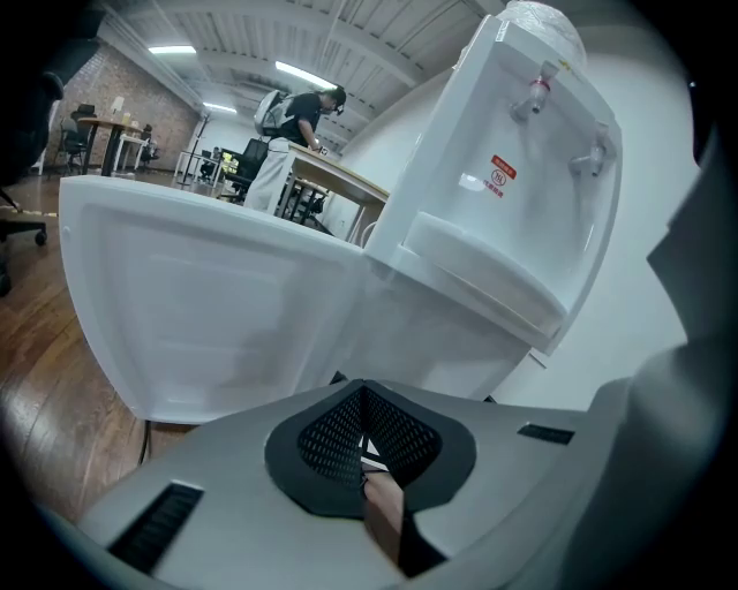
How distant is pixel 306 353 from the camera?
0.649ft

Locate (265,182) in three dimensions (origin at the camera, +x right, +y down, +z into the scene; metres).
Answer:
(-0.793, -0.870, 1.122)

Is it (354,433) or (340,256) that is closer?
(354,433)

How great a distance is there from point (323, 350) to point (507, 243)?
23.9cm

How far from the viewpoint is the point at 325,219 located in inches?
132.44

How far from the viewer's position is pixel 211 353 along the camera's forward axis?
145 millimetres

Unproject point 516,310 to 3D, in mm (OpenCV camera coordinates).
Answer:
(131, 15, 126)

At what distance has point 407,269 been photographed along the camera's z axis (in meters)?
0.142

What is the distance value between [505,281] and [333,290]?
147 mm

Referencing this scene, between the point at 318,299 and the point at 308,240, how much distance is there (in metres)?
0.058

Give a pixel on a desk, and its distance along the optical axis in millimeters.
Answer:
(333, 172), 976 millimeters

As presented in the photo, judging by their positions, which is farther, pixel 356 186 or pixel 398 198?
pixel 356 186

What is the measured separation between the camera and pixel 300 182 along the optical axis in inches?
92.77

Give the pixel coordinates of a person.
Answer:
(290, 133)

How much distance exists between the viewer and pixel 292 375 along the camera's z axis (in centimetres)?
21.3

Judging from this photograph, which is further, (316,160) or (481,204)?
(316,160)

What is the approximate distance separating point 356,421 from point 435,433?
0.175 ft

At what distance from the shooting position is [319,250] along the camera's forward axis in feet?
0.443

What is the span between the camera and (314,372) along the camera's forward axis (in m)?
0.222
